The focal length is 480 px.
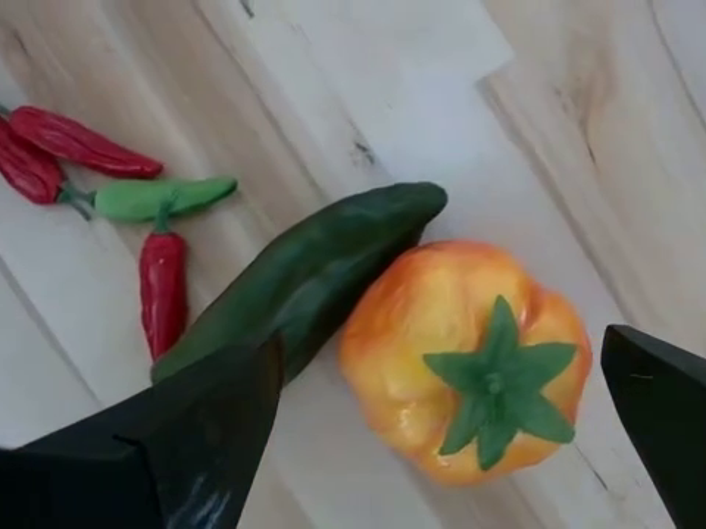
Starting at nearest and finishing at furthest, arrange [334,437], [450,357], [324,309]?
[450,357] → [324,309] → [334,437]

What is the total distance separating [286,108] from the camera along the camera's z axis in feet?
0.648

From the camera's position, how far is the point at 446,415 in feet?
0.436

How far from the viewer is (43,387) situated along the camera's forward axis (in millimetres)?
206

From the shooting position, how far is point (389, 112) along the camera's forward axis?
0.195m

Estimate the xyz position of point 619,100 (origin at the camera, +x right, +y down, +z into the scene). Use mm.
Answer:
(111, -68, 187)

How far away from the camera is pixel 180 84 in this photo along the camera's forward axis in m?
0.201

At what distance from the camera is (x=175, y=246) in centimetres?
19.0

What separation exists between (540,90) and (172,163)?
0.154 m

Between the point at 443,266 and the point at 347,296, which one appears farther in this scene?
the point at 347,296

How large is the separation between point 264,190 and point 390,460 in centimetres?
12.3

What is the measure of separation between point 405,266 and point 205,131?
106 millimetres

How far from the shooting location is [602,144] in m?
0.188

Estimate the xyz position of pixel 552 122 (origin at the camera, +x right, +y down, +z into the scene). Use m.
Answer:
(0.083, -0.059, 0.189)

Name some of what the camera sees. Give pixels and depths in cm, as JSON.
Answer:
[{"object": "pepper", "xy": [468, 360], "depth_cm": 12.8}, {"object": "dark cucumber", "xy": [297, 287], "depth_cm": 17.1}]

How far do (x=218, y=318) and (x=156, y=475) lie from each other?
4.34 inches

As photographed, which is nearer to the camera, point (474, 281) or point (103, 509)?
point (103, 509)

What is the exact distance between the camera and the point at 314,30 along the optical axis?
0.196 metres
